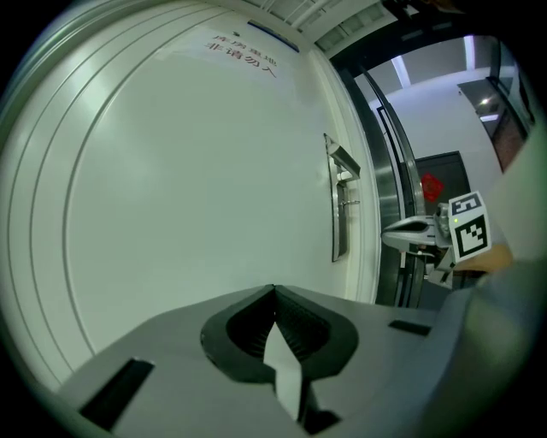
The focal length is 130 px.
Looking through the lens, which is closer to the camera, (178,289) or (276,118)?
(178,289)

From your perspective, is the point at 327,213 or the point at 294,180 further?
the point at 327,213

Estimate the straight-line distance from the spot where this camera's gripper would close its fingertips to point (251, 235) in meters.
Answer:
0.076

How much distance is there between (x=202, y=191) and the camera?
0.445 feet

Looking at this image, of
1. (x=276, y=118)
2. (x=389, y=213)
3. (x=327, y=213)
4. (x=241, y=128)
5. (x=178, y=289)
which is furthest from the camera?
(x=389, y=213)

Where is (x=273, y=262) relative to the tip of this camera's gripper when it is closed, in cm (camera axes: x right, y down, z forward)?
(-1.1, 0.9, 7.3)

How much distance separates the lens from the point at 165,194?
0.366ft

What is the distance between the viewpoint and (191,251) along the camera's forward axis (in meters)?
0.124

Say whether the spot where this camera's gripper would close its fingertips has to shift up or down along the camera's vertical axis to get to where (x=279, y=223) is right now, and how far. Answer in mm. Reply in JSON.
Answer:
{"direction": "up", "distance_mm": 47}

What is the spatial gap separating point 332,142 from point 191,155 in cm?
36.4

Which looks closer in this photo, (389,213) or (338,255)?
(338,255)

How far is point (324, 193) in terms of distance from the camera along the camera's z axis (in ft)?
0.896

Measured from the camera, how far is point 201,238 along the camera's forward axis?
13.1 centimetres

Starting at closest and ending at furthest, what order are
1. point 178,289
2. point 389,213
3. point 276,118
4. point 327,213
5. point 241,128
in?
point 178,289 < point 241,128 < point 276,118 < point 327,213 < point 389,213

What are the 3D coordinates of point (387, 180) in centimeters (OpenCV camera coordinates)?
(51.5, -18.0, 46.6)

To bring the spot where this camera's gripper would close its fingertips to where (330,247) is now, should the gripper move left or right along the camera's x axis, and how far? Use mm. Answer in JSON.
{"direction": "right", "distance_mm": 115}

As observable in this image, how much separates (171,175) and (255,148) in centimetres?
12.3

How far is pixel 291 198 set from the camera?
0.214 meters

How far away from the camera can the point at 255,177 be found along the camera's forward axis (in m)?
0.176

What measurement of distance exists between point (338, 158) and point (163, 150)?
0.260m

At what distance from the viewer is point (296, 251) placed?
0.210 meters

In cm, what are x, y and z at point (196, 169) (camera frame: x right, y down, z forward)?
(-9.2, -5.8, 13.2)

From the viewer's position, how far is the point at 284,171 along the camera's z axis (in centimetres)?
20.9

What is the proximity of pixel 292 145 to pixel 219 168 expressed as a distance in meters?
0.154

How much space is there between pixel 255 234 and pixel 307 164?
0.587ft

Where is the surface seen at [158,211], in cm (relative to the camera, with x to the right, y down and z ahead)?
(-12.1, -0.8, 10.7)

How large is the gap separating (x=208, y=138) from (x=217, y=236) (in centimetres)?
12.7
